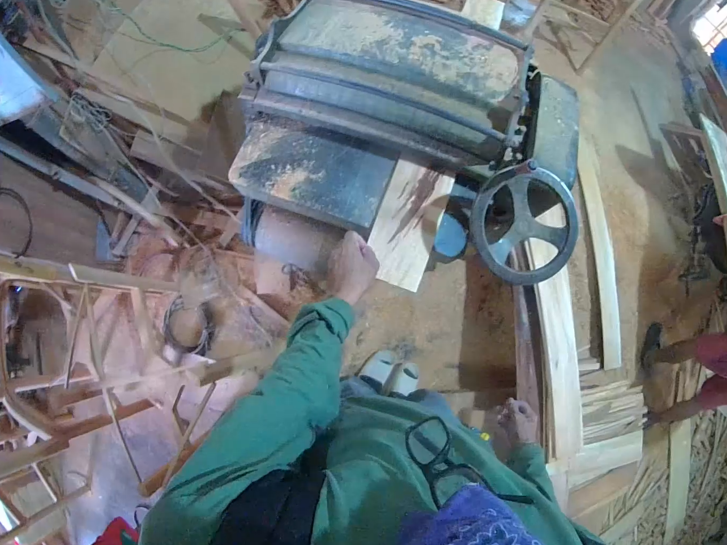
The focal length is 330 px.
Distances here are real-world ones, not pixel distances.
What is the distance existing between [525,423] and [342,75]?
78.2cm

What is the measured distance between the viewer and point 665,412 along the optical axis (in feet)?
4.225

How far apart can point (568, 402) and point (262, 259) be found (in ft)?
4.290

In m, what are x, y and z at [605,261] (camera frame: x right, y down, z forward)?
(1.187, -0.054, 1.297)

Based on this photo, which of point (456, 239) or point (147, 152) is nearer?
point (456, 239)

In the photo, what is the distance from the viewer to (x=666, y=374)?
1.272 metres

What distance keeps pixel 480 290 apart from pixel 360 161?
0.921 metres

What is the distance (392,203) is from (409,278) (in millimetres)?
155

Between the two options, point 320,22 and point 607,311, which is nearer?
point 320,22

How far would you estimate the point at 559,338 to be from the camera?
3.229 ft

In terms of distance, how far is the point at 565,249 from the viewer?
20.79 inches

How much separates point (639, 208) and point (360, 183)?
1.629 meters

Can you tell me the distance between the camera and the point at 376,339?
4.358ft

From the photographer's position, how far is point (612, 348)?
1.237 m

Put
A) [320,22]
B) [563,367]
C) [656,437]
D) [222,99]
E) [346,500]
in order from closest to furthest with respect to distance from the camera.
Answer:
1. [346,500]
2. [320,22]
3. [563,367]
4. [222,99]
5. [656,437]

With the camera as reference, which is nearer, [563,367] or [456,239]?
[456,239]

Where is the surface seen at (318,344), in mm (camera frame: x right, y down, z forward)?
(-63, 101, 450)

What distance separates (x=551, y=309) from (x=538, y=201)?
0.509m

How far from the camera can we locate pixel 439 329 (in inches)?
53.23

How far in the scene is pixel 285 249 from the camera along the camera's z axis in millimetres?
1043

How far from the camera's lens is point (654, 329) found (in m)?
1.283

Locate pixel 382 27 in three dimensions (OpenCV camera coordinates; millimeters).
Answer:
(29, -515, 548)

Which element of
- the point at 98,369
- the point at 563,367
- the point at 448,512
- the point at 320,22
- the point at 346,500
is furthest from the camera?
the point at 563,367
